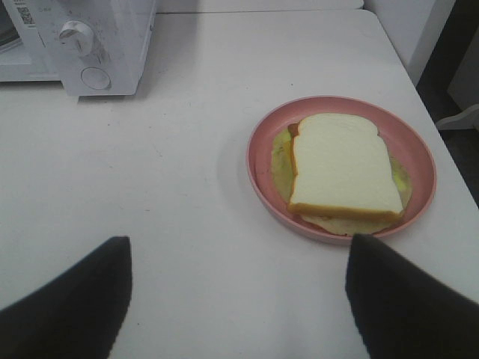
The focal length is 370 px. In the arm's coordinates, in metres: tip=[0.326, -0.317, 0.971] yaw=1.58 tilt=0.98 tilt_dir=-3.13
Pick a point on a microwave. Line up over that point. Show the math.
Microwave: at (87, 44)
Spot straight below the gripper: below the image
Gap right in the image ≈ -0.171 m
Gap up in the image ≈ 0.323 m
Image right, in the arm's axes = (cos(yaw), sin(yaw)) = (cos(1.58), sin(1.58)) = (-0.009, 1.000)
Image up, in the arm's axes = (-sin(yaw), cos(yaw)) = (-1.000, -0.009)
Move = gap right * image right + gap up * image up = -0.171 * (-0.009, 1.000) + 0.323 * (-1.000, -0.009) = (-0.321, -0.174) m
Goal = tip + move = (0.326, -0.317) + (-0.321, -0.174) = (0.005, -0.491) m
Length of the move = sqrt((-0.321)^2 + (-0.174)^2) = 0.365 m
Lined up already (within 0.02 m)? 0.365 >= 0.02, so no
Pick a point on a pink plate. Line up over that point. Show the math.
Pink plate: at (406, 146)
Spot straight below the gripper: below the image
Gap right in the image ≈ 0.205 m
Gap up in the image ≈ 0.231 m
Image right, in the arm's axes = (cos(yaw), sin(yaw)) = (cos(1.58), sin(1.58)) = (-0.009, 1.000)
Image up, in the arm's axes = (-sin(yaw), cos(yaw)) = (-1.000, -0.009)
Move = gap right * image right + gap up * image up = 0.205 * (-0.009, 1.000) + 0.231 * (-1.000, -0.009) = (-0.233, 0.203) m
Goal = tip + move = (0.326, -0.317) + (-0.233, 0.203) = (0.093, -0.114) m
Length of the move = sqrt((-0.233)^2 + 0.203^2) = 0.309 m
Lined up already (within 0.02 m)? 0.309 >= 0.02, so no
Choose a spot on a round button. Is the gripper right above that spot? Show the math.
Round button: at (95, 78)
Spot straight below the gripper: below the image
Gap right in the image ≈ -0.182 m
Gap up in the image ≈ 0.335 m
Image right, in the arm's axes = (cos(yaw), sin(yaw)) = (cos(1.58), sin(1.58)) = (-0.009, 1.000)
Image up, in the arm's axes = (-sin(yaw), cos(yaw)) = (-1.000, -0.009)
Move = gap right * image right + gap up * image up = -0.182 * (-0.009, 1.000) + 0.335 * (-1.000, -0.009) = (-0.333, -0.185) m
Goal = tip + move = (0.326, -0.317) + (-0.333, -0.185) = (-0.007, -0.502) m
Length of the move = sqrt((-0.333)^2 + (-0.185)^2) = 0.381 m
Lined up (within 0.02 m)? 0.381 >= 0.02, so no
